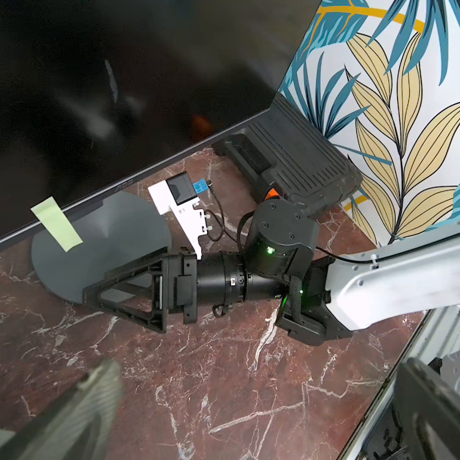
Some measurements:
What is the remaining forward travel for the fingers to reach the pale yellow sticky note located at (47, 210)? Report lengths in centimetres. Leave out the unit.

17.9

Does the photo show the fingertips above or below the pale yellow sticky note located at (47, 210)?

below

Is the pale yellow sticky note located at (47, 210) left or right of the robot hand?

left

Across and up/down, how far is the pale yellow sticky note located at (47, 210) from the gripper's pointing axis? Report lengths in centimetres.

19.7 to the left / 3.8 down

